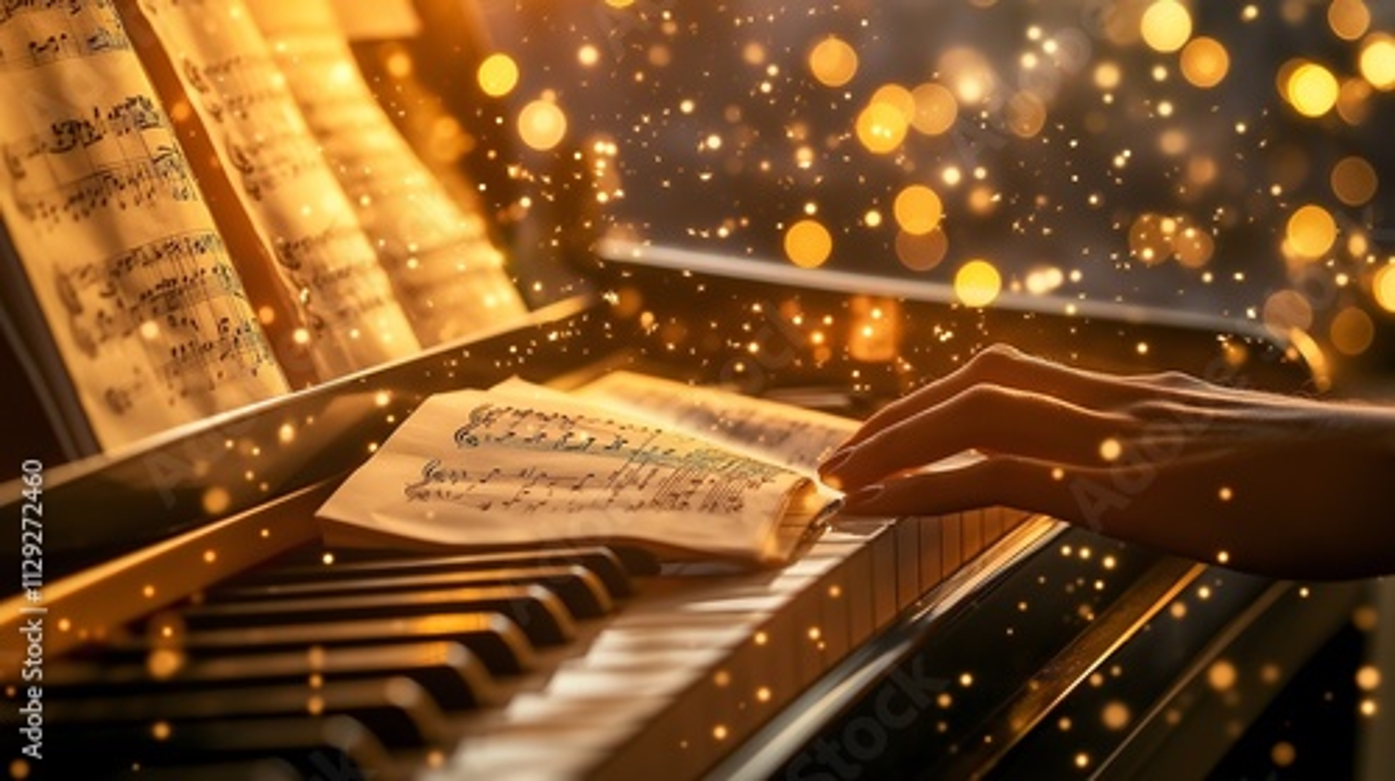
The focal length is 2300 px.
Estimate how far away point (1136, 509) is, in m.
0.577
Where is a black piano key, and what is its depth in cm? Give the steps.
Position in the image: (291, 665)
Edges: (46, 676), (486, 670)
Span in pixels = √((486 − 46)² + (676 − 670)²) = 440 px
Physical span ≈ 9.1 cm
Distance = focal length × physical span ÷ span in pixels = 2300 × 9.1 ÷ 440 = 47.6 cm
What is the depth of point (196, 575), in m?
0.536
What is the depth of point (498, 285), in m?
0.717
